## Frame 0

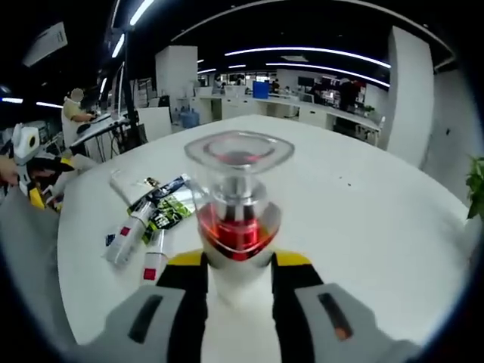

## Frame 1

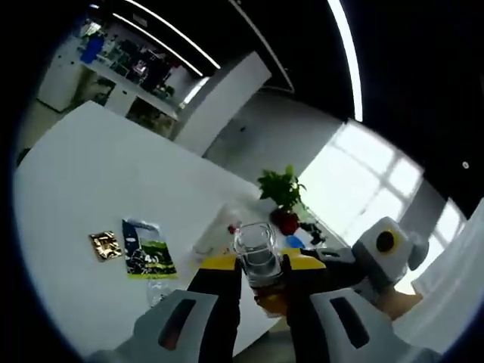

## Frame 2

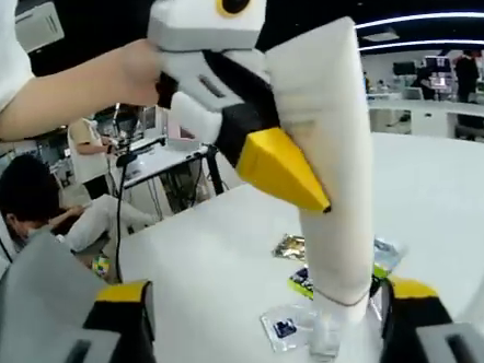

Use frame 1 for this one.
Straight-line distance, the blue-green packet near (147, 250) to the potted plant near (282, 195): 35 inches.
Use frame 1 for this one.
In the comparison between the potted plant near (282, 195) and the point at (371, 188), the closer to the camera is the potted plant near (282, 195).
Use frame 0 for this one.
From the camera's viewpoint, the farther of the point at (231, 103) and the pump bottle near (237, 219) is the point at (231, 103).
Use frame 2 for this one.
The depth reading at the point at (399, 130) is 133 inches.
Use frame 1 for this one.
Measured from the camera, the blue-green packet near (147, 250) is 11 inches away.
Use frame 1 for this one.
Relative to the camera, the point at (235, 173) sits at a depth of 125 inches.
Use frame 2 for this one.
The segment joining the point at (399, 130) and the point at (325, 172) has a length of 174 inches.
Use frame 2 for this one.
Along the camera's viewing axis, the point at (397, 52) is 157 inches out.
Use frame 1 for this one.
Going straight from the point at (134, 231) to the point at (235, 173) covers 115 inches.
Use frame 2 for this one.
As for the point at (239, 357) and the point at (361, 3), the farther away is the point at (361, 3).
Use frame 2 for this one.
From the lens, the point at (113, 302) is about 3 inches away.
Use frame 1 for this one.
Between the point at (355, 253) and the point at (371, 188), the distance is 93 inches.
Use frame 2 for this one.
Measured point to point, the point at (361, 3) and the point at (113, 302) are 186 inches apart.
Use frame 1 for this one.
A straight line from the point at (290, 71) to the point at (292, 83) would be 10 inches long.
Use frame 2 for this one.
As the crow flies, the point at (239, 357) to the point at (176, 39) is 11 inches.
